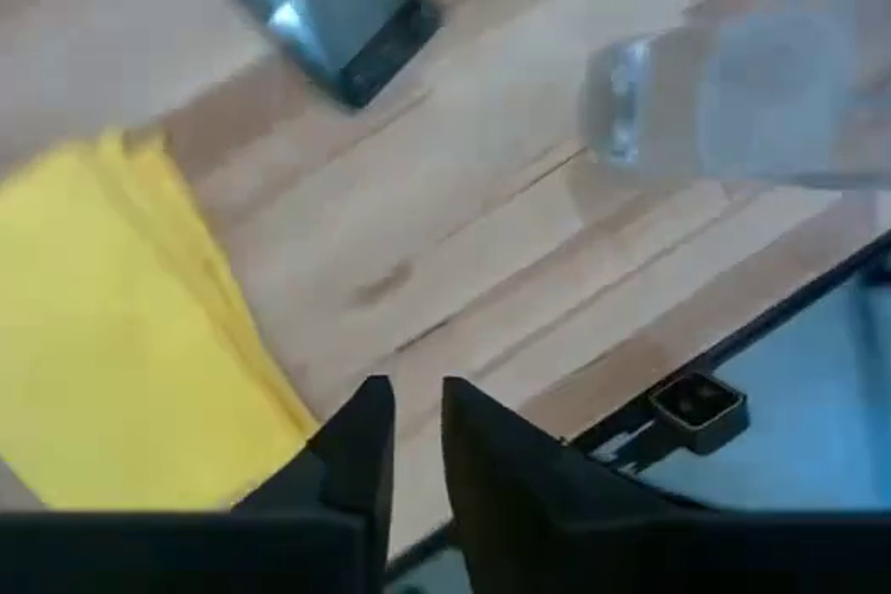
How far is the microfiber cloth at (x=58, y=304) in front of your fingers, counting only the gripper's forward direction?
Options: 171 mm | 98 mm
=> 171 mm
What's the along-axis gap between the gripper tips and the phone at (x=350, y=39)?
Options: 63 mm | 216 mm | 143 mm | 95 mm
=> 216 mm
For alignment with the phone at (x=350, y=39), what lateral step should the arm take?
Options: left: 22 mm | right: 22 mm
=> left: 22 mm
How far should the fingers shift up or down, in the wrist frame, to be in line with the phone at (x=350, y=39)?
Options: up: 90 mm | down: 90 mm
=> up: 90 mm
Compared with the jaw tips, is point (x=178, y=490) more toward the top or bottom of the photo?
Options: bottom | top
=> bottom
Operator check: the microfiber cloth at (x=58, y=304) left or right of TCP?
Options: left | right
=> left
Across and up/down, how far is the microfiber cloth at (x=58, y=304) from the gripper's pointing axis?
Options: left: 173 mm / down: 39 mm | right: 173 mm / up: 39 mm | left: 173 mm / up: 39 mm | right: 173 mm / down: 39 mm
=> left: 173 mm / down: 39 mm
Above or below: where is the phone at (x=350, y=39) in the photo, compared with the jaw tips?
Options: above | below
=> above
